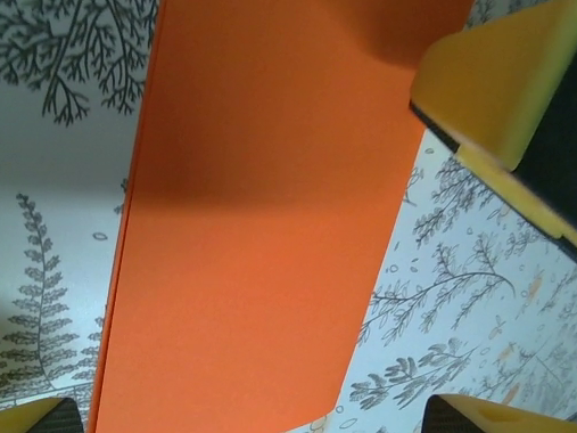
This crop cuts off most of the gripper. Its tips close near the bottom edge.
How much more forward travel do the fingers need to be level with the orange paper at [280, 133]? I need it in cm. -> 4.6
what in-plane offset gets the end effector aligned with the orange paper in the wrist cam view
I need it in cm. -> 0.8 to the right, then 5.0 up
